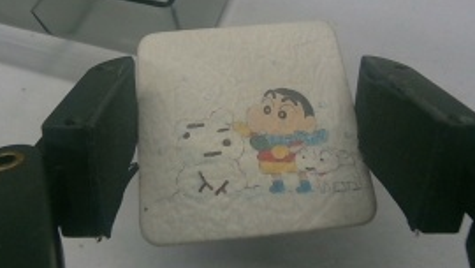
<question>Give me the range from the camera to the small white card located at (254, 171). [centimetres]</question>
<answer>Seen from the camera, the small white card located at (254, 171) lies at a depth of 8.5 cm.</answer>
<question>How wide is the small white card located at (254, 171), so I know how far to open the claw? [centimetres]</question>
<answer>For the small white card located at (254, 171), the width is 5.1 cm.</answer>
